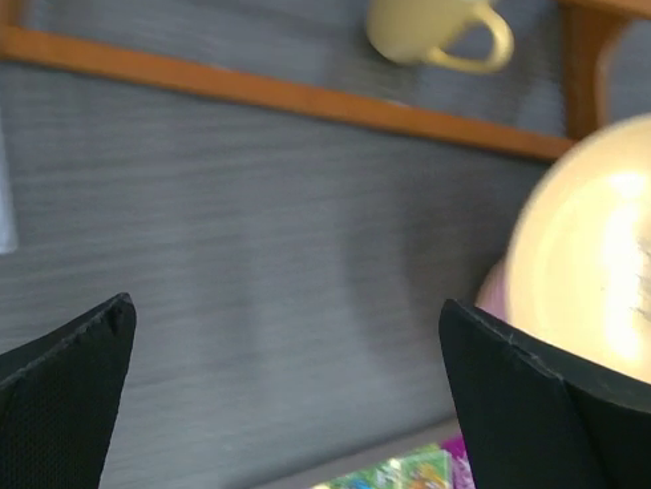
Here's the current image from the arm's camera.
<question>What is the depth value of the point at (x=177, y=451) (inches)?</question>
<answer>13.4 inches.</answer>
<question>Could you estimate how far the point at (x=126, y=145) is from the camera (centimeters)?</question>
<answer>36.7 centimeters.</answer>
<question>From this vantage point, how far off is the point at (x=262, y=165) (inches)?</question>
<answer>15.6 inches.</answer>
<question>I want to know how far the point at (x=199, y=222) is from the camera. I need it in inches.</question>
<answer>14.7 inches.</answer>
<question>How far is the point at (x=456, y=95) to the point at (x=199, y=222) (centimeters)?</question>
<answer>25.0 centimeters.</answer>
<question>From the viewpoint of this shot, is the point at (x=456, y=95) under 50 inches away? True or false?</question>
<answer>True.</answer>
